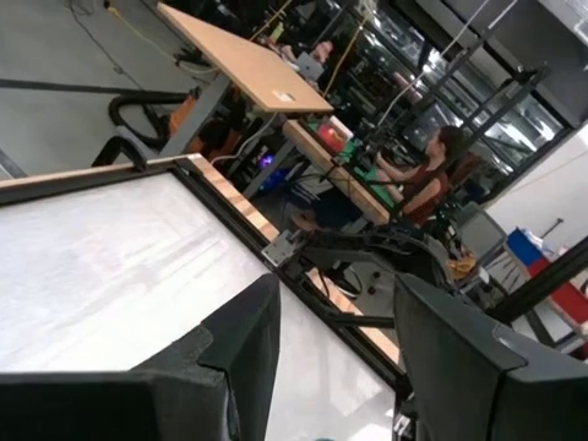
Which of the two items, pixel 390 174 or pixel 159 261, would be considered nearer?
pixel 159 261

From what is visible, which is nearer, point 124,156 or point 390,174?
point 124,156

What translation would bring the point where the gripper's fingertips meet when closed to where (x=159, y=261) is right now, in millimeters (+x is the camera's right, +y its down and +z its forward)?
(-256, 55, 615)

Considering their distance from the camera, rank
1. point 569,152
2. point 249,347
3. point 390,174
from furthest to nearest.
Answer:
point 569,152
point 390,174
point 249,347

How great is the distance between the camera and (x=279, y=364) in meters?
0.727

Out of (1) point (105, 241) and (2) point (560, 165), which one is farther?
(2) point (560, 165)

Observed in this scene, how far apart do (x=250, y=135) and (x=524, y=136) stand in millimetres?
2630

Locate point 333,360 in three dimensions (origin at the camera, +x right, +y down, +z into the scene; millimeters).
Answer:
(86, 303, 851)

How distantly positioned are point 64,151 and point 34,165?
29.1cm

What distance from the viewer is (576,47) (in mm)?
3727

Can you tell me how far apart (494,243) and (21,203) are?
11.178ft

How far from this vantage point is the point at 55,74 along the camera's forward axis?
288.3 centimetres

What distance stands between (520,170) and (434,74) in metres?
1.275

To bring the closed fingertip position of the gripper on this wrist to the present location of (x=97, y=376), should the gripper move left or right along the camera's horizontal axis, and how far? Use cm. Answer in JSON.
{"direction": "left", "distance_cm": 3.0}

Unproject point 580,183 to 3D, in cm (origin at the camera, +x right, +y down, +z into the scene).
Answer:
(267.8, -35.0, 364.2)

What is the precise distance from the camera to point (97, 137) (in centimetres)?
266.8

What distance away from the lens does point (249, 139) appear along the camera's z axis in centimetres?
337.9

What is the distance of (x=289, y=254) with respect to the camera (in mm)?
853

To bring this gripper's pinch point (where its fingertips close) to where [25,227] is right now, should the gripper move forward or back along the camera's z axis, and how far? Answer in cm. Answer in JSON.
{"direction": "forward", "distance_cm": 46.6}

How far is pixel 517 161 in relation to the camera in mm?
3805

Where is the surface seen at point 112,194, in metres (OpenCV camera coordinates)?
(-0.353, -0.051, 0.771)

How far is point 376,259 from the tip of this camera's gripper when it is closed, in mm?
495

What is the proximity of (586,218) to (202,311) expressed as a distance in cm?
410.9

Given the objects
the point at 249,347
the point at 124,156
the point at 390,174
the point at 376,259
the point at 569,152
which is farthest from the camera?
the point at 569,152

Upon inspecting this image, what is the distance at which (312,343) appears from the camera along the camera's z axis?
848 mm

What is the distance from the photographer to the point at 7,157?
198.1 cm

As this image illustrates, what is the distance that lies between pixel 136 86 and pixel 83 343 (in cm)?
370.0
